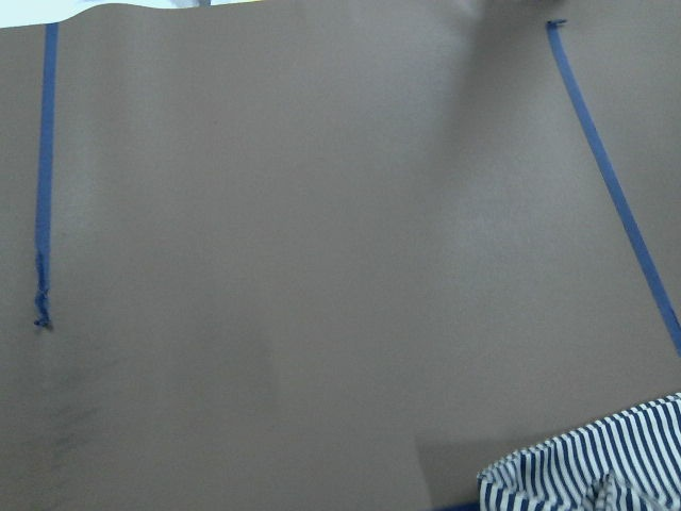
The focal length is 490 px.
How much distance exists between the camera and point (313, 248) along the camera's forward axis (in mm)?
334

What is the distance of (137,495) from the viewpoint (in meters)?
0.279

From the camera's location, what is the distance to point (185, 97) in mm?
375

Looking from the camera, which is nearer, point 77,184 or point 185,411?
point 185,411

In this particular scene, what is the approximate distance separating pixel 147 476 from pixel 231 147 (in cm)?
22.2

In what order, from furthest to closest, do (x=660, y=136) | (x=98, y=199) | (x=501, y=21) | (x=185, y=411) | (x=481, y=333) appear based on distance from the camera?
1. (x=501, y=21)
2. (x=660, y=136)
3. (x=98, y=199)
4. (x=481, y=333)
5. (x=185, y=411)

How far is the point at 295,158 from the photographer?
14.13 inches

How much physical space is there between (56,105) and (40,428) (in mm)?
231

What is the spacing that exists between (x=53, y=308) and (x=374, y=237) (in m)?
0.212

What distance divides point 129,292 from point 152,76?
0.569ft

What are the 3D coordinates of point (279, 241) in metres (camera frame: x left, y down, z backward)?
(0.042, -0.012, -0.335)

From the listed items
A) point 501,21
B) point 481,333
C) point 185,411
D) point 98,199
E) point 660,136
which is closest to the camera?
point 185,411

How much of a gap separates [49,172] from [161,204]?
8.5 centimetres

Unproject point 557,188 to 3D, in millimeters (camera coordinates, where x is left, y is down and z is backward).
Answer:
(-155, -50, -354)

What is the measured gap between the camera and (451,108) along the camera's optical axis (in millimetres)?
378

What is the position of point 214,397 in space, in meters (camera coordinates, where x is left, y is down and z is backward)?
(0.076, 0.084, -0.298)

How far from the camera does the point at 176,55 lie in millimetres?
389

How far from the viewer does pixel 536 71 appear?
39.2 centimetres

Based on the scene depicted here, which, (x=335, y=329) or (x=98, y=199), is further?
(x=98, y=199)

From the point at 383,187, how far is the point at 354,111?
0.225ft

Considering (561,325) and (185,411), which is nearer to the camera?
(185,411)

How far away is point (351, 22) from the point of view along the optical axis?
1.329 ft

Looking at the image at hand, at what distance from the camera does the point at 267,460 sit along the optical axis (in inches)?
11.27
